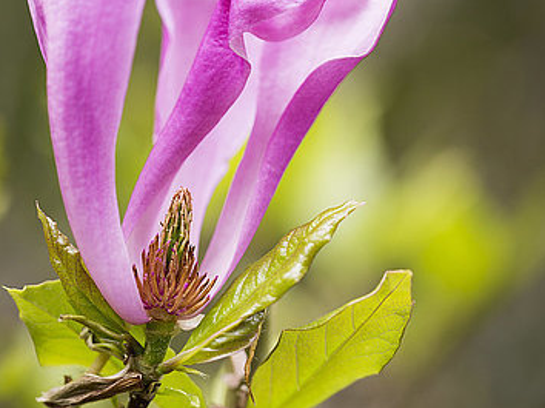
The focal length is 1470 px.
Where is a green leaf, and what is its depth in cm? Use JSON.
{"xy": [330, 354], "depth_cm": 28.1}
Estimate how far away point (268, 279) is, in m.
0.257
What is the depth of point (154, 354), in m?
0.263
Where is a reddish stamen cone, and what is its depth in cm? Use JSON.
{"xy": [173, 267], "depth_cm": 26.3}
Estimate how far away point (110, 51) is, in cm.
24.5
